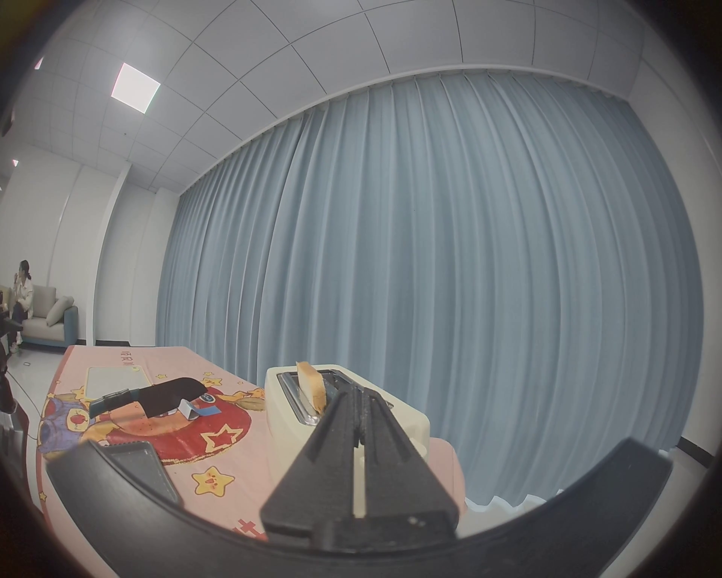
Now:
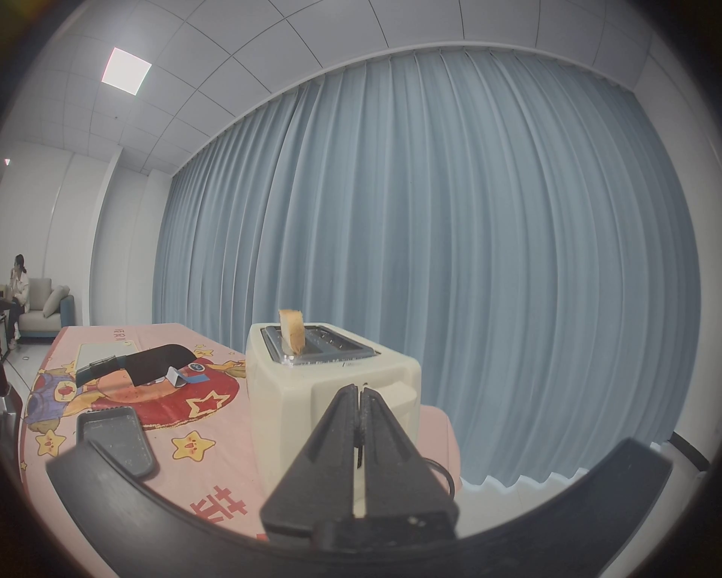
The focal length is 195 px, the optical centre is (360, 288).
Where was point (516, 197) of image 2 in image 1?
[517, 223]
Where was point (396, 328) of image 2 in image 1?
[402, 355]
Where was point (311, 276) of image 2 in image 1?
[317, 302]
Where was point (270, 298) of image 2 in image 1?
[276, 325]
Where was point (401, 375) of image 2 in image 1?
[413, 430]
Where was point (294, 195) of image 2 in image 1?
[300, 222]
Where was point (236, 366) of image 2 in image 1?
[246, 397]
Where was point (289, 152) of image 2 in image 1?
[295, 179]
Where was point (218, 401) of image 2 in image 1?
[232, 435]
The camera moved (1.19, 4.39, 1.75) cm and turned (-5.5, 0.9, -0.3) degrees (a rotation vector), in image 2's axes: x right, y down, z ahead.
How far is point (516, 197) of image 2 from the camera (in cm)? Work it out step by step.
Match in image 1: (517, 223)
Lens distortion: too large to triangulate
Depth by eye: about 69.6 cm
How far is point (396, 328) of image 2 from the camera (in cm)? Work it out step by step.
Match in image 1: (402, 355)
Lens distortion: small
Corrected for the turn = (402, 355) rotated by (5.5, -0.9, 0.3) degrees = (397, 335)
Shift in y = 335 - 328 = 7 px, too small to triangulate
Depth by eye: about 87.9 cm
